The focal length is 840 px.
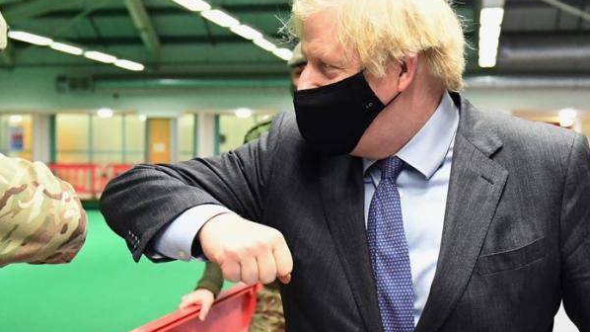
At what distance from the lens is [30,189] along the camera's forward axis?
1588 millimetres

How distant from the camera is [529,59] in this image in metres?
20.9

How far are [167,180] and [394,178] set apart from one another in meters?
0.40

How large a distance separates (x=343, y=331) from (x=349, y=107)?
1.24ft

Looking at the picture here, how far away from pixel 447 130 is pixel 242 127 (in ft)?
86.6

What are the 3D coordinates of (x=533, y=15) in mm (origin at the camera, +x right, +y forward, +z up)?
(5956, 21888, 3759)

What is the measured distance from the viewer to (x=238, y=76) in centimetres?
2339

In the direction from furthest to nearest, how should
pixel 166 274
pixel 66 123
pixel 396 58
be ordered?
pixel 66 123 > pixel 166 274 > pixel 396 58

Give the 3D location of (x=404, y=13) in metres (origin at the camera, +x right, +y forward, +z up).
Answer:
(0.17, 1.36, 0.24)

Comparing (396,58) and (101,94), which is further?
(101,94)

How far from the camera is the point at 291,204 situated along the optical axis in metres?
1.53

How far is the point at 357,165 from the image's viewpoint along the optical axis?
152 cm

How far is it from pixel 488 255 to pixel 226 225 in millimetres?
440

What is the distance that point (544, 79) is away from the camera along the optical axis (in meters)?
21.5

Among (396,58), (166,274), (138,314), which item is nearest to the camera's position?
(396,58)

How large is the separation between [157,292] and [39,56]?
17.5 meters

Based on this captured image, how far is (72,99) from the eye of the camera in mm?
25221

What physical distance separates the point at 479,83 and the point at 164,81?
8655 millimetres

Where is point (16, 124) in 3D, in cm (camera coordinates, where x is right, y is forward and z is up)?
(-922, 2734, 136)

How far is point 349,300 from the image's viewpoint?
1420 millimetres

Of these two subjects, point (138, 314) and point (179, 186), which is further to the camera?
point (138, 314)

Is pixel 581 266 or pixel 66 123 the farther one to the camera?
pixel 66 123

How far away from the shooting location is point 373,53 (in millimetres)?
1371
